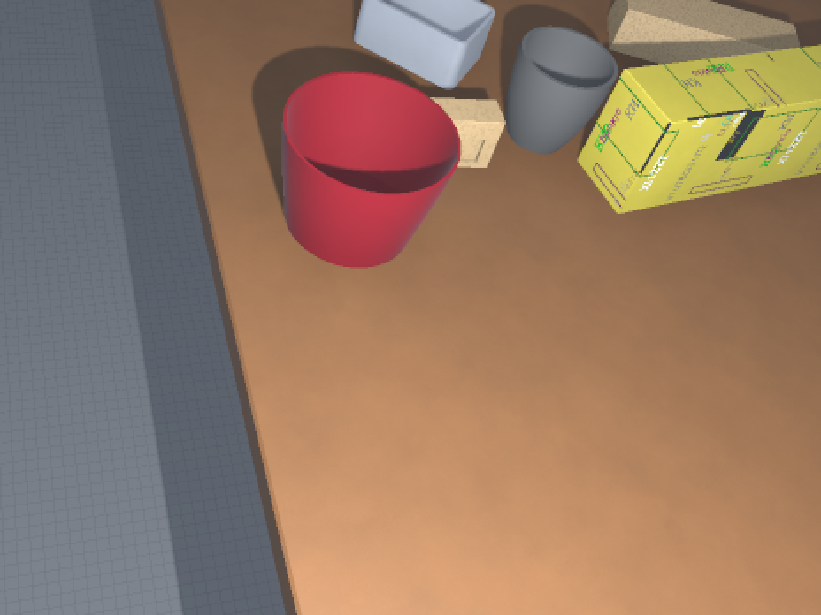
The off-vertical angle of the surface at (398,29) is 0 deg.
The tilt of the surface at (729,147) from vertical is 0 deg.
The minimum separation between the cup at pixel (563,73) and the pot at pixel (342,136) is 11cm.
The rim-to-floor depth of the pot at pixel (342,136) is 8cm.
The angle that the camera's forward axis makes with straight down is 41 deg.
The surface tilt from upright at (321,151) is 10 deg.
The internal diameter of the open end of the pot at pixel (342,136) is 12cm.
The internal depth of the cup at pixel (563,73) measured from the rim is 7cm.
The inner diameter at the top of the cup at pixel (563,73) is 7cm.
